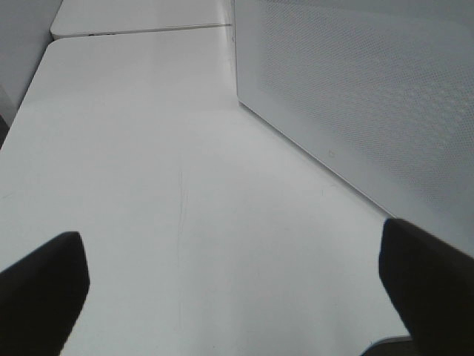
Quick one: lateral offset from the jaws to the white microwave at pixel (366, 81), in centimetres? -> right by 12.4
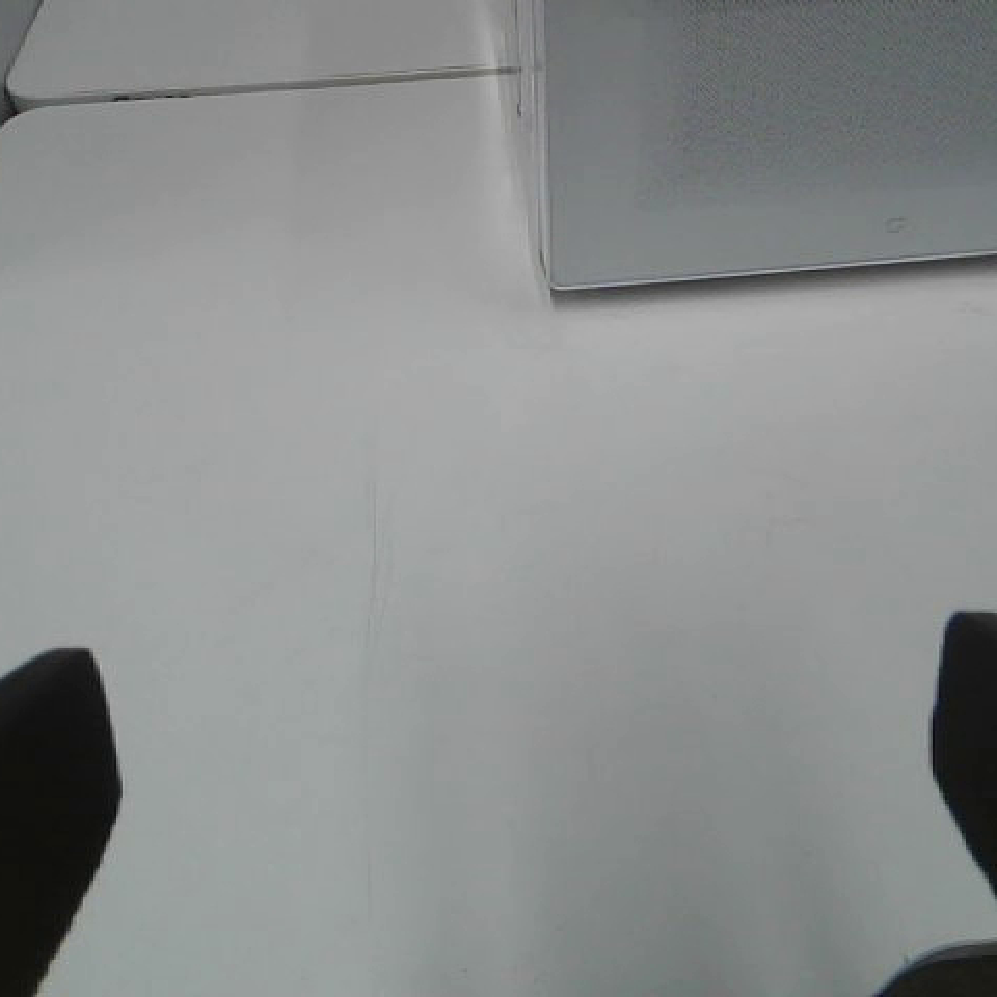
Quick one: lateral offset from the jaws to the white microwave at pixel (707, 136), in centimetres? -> right by 8.9
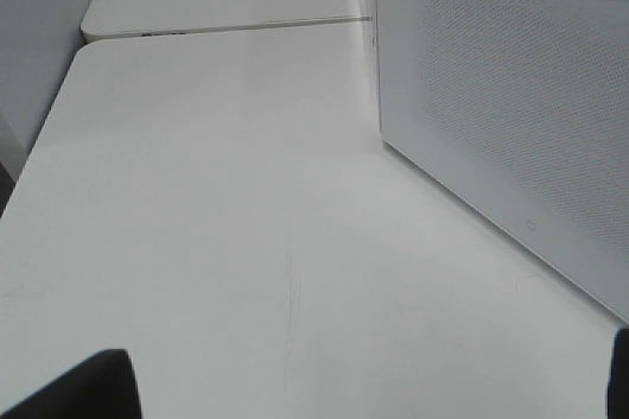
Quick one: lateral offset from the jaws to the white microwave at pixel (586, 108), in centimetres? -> right by 12.4
